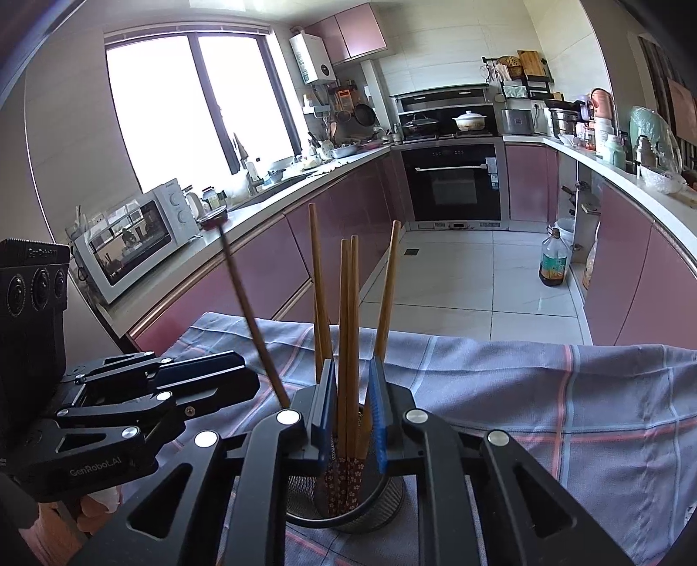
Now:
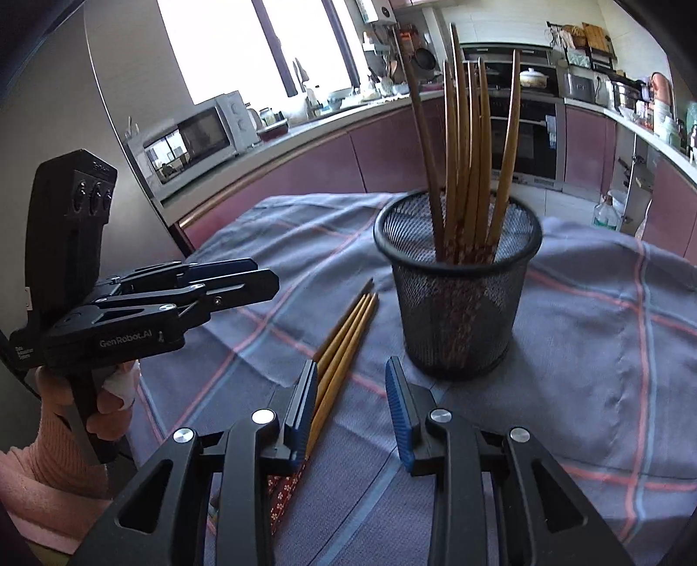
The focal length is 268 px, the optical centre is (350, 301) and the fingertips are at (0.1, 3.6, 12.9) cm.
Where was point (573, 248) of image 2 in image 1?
[485, 388]
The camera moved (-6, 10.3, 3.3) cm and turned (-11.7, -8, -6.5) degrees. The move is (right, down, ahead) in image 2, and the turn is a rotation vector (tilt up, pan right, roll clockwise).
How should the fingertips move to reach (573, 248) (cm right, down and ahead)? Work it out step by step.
Match in image 1: (485, 388)
Lens distortion: too large to triangulate
Depth ≈ 18.2 cm
Right of the camera ≈ 21.0 cm
Down from the camera ≈ -4.9 cm
From the fingertips = (right, down, depth) - fingertips = (21.0, -4.9, 18.2) - (0.1, 3.6, 12.9) = (20.9, -8.5, 5.3) cm
Between the fingers? no
